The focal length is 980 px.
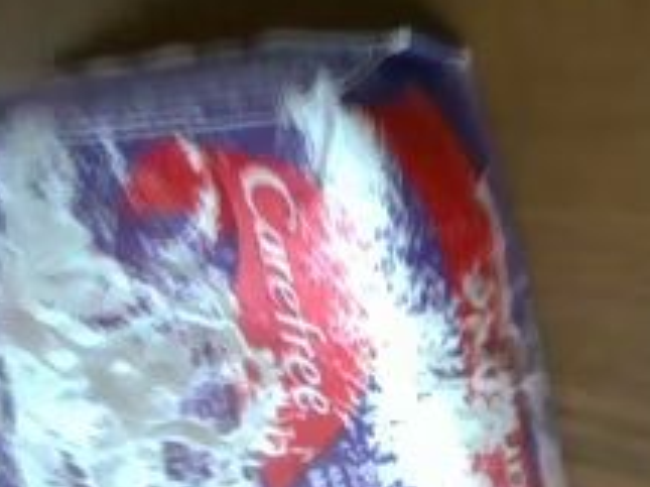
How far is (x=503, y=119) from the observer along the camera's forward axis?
0.641 feet

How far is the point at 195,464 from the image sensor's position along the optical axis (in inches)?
7.03

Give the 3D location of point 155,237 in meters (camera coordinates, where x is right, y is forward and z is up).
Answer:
(-0.027, 0.164, 0.001)

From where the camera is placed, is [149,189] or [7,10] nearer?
[149,189]

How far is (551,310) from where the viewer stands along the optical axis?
0.674 feet

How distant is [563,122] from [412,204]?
57 mm

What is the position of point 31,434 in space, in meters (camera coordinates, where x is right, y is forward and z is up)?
(-0.054, 0.195, -0.035)

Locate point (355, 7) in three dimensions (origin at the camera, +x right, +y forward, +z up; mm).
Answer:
(7, 200, 49)

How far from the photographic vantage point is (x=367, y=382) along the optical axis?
0.16 m

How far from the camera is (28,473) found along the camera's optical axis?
20.0 centimetres

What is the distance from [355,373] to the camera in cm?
15.9

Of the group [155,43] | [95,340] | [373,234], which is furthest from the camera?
[155,43]

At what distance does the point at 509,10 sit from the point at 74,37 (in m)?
0.10

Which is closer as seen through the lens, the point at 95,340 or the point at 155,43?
the point at 95,340

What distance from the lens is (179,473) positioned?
7.14 inches

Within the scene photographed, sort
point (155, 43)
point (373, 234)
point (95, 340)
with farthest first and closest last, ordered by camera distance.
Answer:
point (155, 43) > point (95, 340) > point (373, 234)

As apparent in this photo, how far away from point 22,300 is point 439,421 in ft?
0.26

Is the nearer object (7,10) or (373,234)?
(373,234)

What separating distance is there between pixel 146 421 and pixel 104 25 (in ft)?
0.31

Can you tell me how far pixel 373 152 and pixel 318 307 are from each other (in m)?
0.03

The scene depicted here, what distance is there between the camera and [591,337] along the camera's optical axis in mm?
204

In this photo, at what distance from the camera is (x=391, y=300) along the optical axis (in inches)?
6.00

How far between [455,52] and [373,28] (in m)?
0.02
